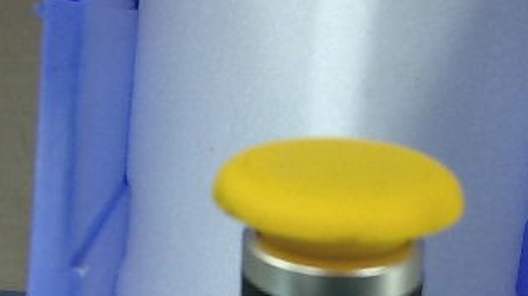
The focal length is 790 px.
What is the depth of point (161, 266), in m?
0.32
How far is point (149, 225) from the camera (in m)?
0.32
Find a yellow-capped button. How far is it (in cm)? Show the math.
Pixel: (339, 200)
Endpoints: (217, 199), (462, 199)
Size in the image = 462 - 217 = 245 px
Physical size: about 4.4 cm
Depth = focal length * physical size / size in the image = 790 * 4.4 / 245 = 14.2 cm
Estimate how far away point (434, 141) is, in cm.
32.1
